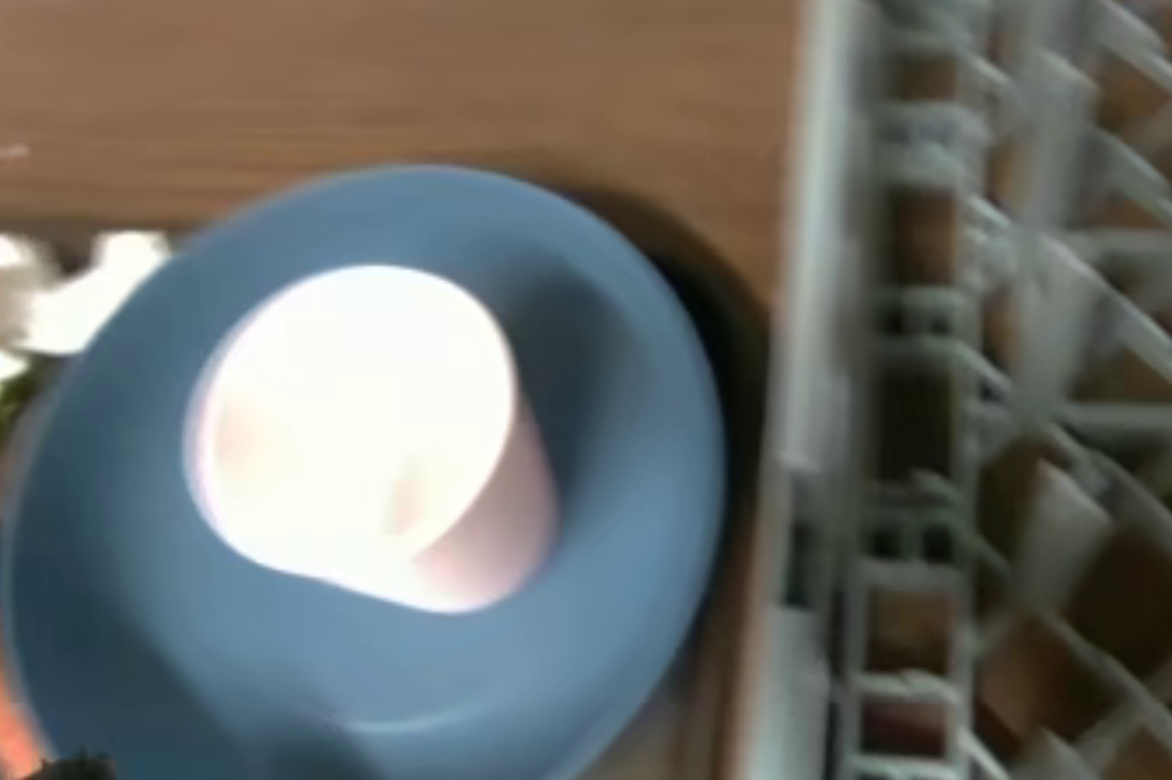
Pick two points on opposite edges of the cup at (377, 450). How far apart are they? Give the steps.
Actual size: about 7.7 cm
Edge pixels: (339, 587), (427, 273)
Apparent size = sqrt((427 - 339)^2 + (587 - 273)^2) = 326 px
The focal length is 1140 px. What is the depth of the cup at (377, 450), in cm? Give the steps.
Distance from the camera = focal length * actual size / apparent size = 1140 * 7.7 / 326 = 26.9 cm
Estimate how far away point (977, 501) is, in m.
0.309
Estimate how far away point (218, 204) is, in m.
0.412
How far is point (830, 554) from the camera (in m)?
0.245
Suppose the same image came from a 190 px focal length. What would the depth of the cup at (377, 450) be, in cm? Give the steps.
Distance from the camera = focal length * actual size / apparent size = 190 * 7.7 / 326 = 4.5 cm
